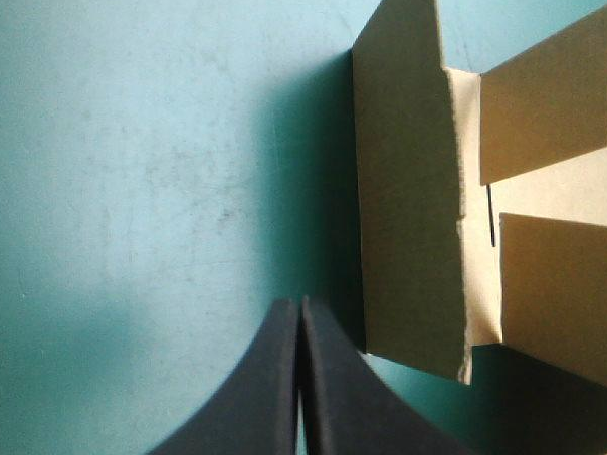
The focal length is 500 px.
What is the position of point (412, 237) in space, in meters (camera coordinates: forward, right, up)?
(0.227, 0.050, -0.004)

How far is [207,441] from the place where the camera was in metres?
0.066

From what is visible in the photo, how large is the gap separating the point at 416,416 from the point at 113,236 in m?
0.192

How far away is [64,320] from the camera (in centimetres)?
21.9

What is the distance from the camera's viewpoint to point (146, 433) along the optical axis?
229 millimetres

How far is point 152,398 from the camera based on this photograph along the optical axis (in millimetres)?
232

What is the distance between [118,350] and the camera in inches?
8.96

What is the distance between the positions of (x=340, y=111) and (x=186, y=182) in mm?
100

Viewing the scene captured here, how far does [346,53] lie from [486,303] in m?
0.174

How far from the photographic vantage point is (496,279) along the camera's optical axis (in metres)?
0.312

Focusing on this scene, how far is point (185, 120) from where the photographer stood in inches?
9.97

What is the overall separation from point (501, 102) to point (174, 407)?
9.46 inches

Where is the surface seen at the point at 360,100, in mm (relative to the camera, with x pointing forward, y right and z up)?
(280, 32, 72)

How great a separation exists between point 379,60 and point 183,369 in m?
0.183

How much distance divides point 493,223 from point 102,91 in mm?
238

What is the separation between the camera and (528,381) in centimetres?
32.7

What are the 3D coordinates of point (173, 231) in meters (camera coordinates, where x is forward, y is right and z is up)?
(0.244, -0.064, -0.002)

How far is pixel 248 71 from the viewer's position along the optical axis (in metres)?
0.272
